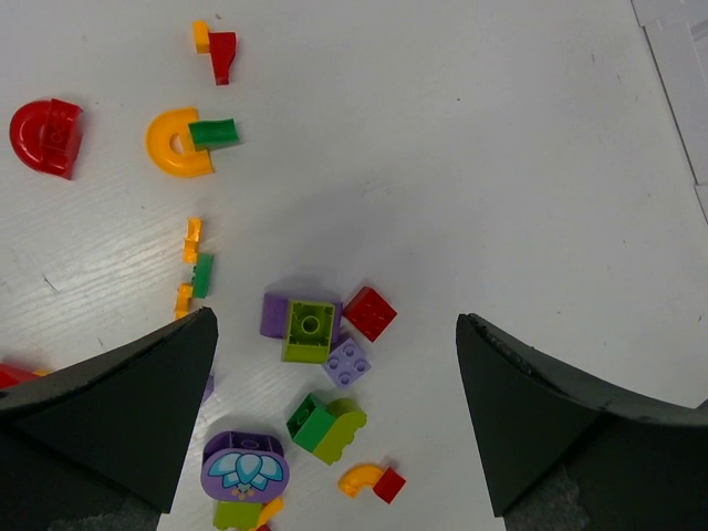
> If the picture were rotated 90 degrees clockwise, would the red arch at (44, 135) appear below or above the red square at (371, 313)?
Above.
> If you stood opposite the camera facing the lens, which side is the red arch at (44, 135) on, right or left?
Right.
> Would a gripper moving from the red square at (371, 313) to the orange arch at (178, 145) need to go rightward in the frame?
No.
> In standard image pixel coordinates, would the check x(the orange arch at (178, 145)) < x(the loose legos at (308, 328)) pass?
Yes.
